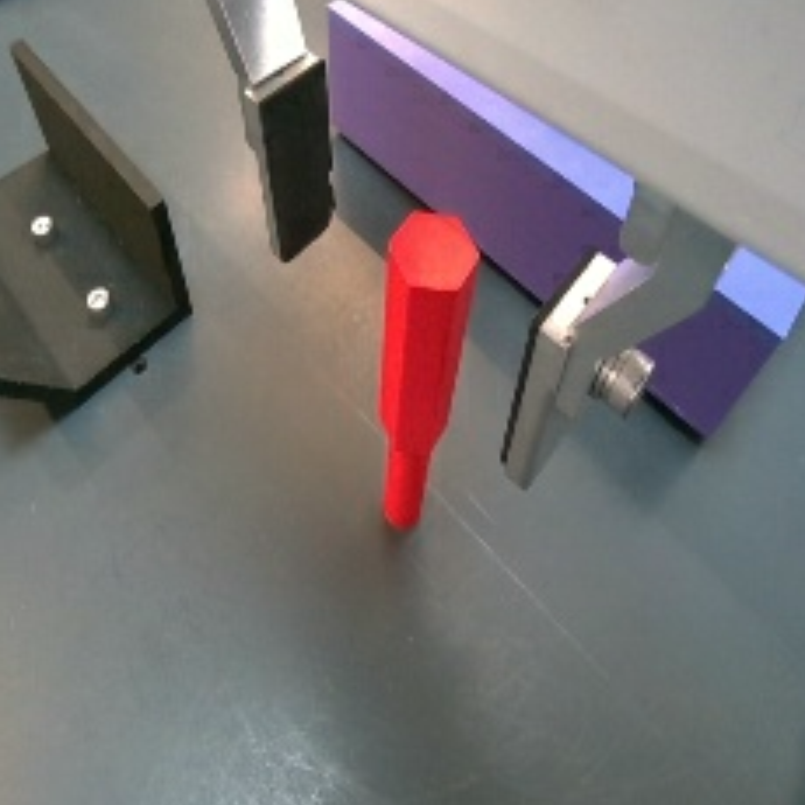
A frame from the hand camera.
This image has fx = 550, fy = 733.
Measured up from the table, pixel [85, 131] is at 1.9 in.
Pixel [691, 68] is 6.3 in above the table.
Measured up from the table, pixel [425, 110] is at 1.6 in.
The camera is 7.5 in above the table.
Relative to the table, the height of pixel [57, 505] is 0.0 in.
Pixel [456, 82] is 2.1 in above the table.
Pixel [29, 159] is 0.0 in above the table.
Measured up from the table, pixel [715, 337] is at 1.6 in.
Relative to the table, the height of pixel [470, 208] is 0.7 in.
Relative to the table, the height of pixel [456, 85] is 2.1 in.
